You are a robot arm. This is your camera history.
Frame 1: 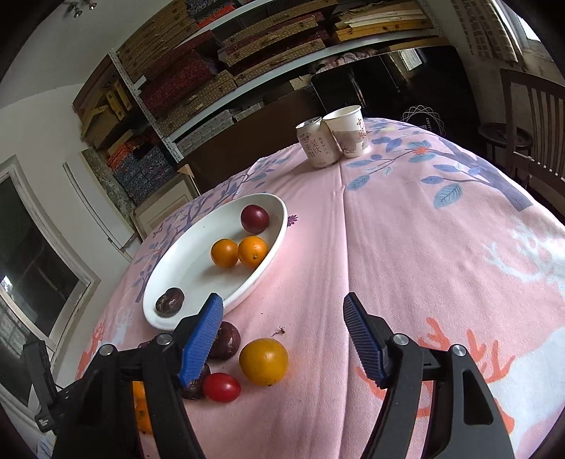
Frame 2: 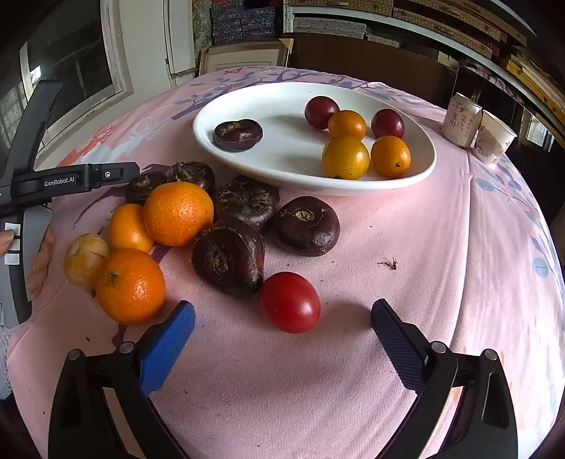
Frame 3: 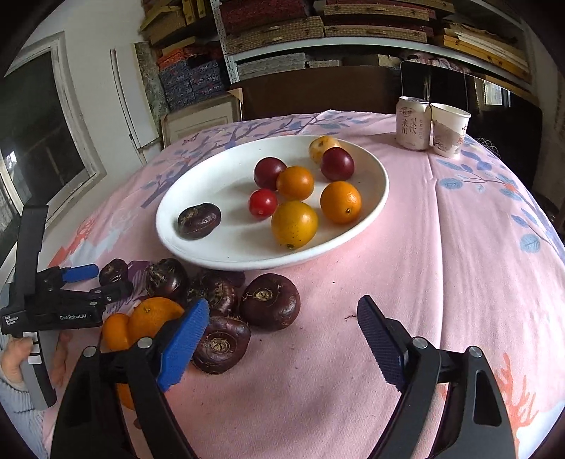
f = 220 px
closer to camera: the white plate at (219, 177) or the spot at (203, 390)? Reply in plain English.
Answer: The spot at (203, 390).
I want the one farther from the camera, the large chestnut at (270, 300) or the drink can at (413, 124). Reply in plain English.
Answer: The drink can is further away.
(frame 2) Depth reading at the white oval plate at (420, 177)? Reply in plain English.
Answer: It's about 135 mm away.
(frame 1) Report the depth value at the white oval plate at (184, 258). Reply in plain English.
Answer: That's 366 mm.
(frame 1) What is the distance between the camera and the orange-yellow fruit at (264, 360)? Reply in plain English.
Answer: Its depth is about 134 mm.
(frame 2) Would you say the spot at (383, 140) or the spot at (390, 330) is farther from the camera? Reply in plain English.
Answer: The spot at (383, 140) is further.
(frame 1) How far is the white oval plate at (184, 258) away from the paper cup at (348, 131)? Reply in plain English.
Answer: It comes to 366 mm.
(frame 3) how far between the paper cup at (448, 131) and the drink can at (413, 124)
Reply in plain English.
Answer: Straight line: 62 mm.
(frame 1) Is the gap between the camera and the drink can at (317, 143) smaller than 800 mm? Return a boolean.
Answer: True
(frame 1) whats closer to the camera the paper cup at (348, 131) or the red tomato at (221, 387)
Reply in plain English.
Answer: The closer one is the red tomato.
